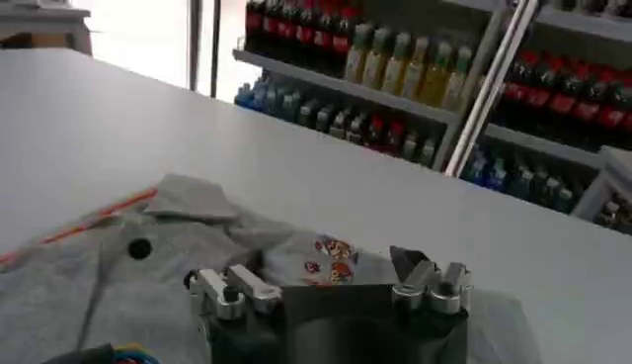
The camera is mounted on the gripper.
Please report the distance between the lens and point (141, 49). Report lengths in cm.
222.1 centimeters

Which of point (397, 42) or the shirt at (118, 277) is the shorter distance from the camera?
the shirt at (118, 277)

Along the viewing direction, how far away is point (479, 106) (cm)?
99.8 centimeters

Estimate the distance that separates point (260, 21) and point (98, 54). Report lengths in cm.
183.7 centimeters

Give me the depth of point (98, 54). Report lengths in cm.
237.3 centimeters

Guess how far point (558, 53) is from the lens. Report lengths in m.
1.179 meters

